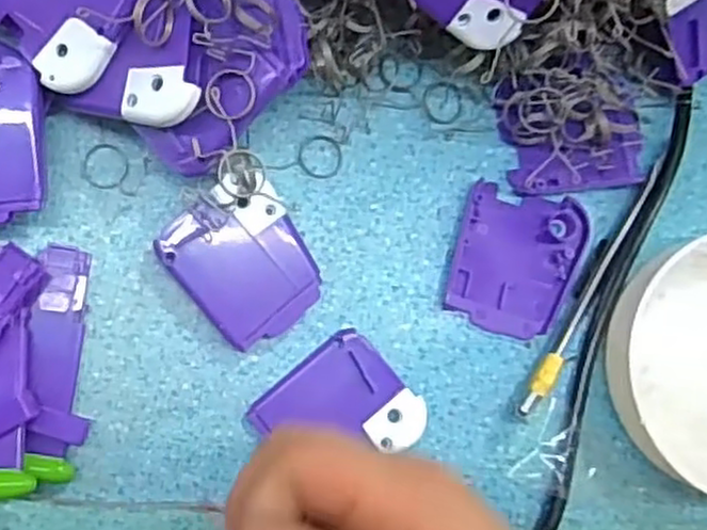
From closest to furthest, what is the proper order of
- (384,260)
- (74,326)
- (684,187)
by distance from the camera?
(74,326)
(384,260)
(684,187)

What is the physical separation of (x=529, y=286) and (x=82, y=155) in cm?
19.2

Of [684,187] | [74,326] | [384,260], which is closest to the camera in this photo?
[74,326]

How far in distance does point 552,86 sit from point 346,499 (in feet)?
0.620

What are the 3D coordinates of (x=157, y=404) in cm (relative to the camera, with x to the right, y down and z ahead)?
(-7.8, 5.6, 29.7)

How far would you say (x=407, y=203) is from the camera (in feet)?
1.084

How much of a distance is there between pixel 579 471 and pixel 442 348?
7.4 cm

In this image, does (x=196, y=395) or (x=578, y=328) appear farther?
(x=578, y=328)

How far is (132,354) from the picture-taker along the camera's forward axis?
11.64 inches

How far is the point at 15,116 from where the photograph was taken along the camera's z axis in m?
0.266

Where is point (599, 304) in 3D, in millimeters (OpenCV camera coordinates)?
(100, 16, 336)

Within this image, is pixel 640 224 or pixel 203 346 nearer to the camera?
pixel 203 346

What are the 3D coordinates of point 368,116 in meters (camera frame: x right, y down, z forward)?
(0.005, -0.063, 0.328)

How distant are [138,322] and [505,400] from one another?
0.505ft

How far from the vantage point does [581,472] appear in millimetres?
331

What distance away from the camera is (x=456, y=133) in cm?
33.8

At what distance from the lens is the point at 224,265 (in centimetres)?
29.7

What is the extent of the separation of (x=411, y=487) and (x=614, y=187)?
0.192 meters

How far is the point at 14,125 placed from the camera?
0.872 feet

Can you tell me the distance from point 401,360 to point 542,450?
2.66 inches

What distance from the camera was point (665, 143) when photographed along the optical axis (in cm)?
35.6

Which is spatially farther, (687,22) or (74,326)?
(687,22)

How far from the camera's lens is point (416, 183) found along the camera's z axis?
332mm
